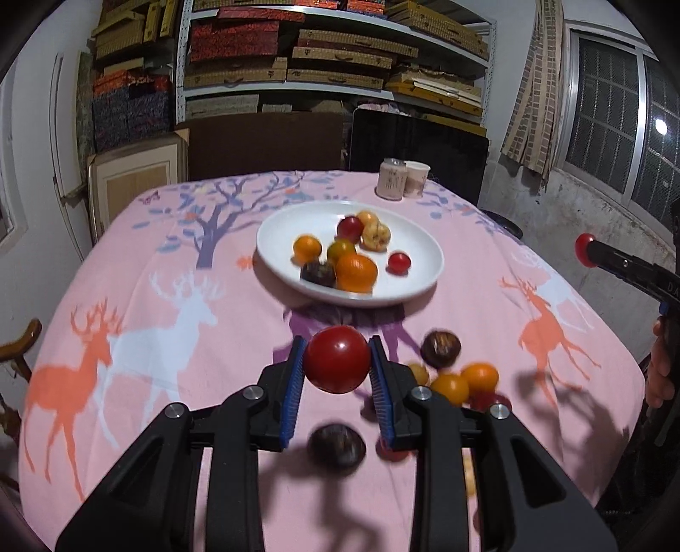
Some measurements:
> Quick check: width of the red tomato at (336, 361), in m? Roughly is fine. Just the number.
0.03
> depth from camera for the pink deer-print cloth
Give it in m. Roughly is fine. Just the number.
0.25
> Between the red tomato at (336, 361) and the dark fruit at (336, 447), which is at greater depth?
dark fruit
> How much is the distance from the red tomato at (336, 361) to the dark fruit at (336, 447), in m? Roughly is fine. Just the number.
0.10
